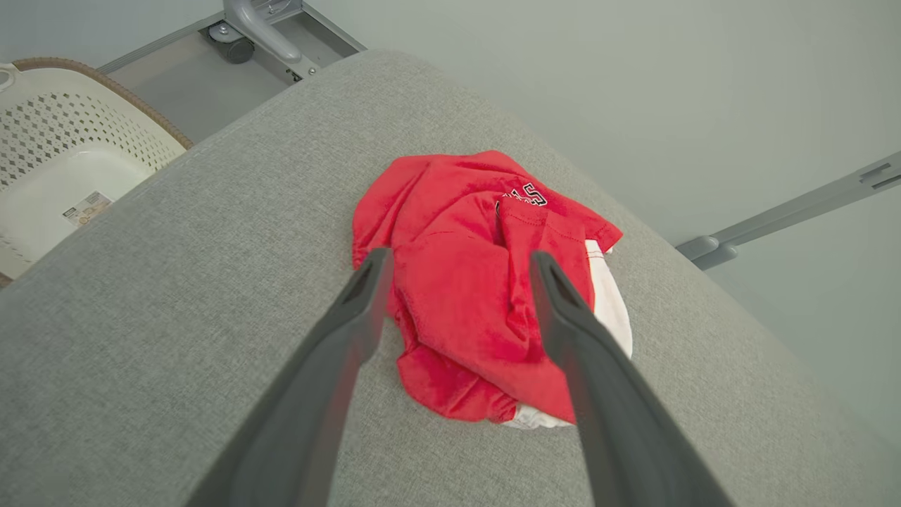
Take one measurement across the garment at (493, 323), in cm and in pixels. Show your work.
Real span ≈ 18.4 cm
Endpoints: (482, 152), (500, 423)
Span in pixels = √((500 - 482)² + (423 - 152)²) = 272 px
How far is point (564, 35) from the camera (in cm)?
50.7
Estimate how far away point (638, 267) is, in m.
0.316
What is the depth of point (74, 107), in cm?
42.8
